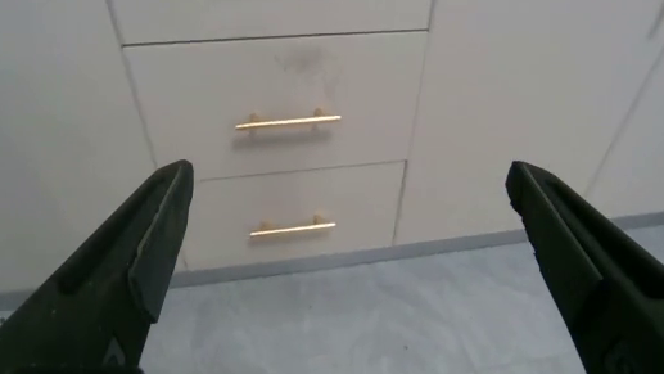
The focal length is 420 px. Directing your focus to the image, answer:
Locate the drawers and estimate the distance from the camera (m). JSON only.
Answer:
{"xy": [337, 86], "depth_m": 0.584}

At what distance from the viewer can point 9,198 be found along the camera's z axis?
59.4cm

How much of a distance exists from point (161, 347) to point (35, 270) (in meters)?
0.249

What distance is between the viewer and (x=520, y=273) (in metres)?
0.888

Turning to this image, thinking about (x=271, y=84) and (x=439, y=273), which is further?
(x=439, y=273)

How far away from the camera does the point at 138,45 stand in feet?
1.613

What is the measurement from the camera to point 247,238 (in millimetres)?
752

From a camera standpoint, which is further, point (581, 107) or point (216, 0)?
point (581, 107)

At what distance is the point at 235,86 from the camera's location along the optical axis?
550 millimetres

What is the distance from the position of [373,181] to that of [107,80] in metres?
0.422

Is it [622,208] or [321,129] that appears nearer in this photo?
[321,129]

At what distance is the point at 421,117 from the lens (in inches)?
25.53

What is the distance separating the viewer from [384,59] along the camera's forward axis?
57.1 centimetres

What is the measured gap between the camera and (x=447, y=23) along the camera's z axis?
0.558 m

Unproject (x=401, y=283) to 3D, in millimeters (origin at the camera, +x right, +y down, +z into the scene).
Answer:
(137, 191, 840)

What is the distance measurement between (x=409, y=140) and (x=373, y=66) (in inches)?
5.90

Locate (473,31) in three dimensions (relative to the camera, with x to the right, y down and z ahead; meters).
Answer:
(0.192, -0.212, 0.573)

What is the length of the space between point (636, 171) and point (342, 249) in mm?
615
